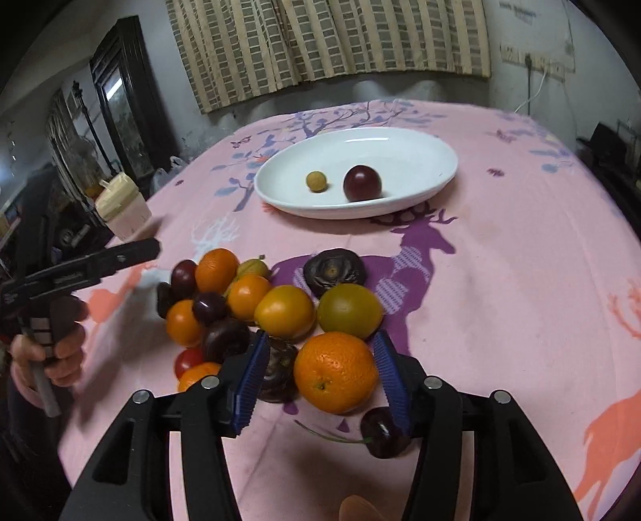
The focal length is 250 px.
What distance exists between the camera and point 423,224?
0.705ft

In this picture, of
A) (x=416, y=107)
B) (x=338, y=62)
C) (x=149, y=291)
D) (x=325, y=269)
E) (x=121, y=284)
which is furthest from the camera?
(x=338, y=62)

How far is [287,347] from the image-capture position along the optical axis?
0.488ft

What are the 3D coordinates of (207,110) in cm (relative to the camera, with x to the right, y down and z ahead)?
(-63.3, -89.9, 103.3)

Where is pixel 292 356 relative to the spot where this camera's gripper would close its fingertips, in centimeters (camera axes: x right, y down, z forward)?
(-1.9, 1.5, 1.6)

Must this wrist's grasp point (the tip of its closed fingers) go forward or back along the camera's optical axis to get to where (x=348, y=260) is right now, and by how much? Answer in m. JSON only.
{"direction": "forward", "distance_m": 0.050}

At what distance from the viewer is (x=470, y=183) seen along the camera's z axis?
9.57 inches

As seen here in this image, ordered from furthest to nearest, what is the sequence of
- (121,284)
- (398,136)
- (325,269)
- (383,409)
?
(398,136)
(121,284)
(325,269)
(383,409)

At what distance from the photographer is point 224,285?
0.193m

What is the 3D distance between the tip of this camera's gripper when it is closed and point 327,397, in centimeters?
3.1

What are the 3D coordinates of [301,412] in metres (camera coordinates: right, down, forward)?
(-0.013, 0.085, 0.134)

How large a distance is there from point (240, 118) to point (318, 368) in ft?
4.658

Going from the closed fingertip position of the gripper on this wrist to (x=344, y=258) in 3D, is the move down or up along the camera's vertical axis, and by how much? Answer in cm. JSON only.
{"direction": "up", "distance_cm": 4.7}

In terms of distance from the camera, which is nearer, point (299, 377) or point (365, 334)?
point (299, 377)

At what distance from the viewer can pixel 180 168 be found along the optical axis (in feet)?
3.546

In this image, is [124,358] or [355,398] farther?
[124,358]

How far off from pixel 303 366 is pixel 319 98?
1186mm

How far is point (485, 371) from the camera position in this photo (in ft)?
0.387

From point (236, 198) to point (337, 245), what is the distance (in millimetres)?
204

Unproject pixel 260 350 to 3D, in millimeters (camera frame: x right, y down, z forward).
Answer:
(-26, 33, 100)

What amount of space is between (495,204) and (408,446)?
0.240 m

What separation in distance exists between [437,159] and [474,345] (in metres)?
0.243

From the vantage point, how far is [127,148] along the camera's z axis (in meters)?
1.191

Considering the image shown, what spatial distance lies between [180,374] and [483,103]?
1249mm

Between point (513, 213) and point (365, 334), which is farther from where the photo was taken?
point (513, 213)

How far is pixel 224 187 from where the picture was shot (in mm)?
382

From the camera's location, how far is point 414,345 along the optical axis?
145 millimetres
